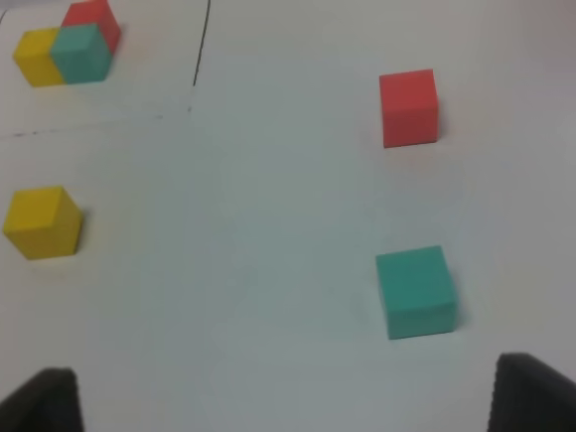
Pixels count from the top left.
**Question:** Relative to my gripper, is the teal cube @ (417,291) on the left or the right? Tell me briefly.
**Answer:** To reach the teal cube @ (417,291), the hand has to go right.

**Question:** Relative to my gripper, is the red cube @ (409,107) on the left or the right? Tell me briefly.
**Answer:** To reach the red cube @ (409,107), the hand has to go right.

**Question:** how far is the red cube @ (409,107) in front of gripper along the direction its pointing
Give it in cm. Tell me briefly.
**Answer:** The approach-axis offset between the TCP and the red cube @ (409,107) is 35.1 cm.

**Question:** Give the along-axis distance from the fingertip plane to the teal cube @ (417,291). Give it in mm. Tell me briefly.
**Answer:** The along-axis distance from the fingertips to the teal cube @ (417,291) works out to 222 mm.

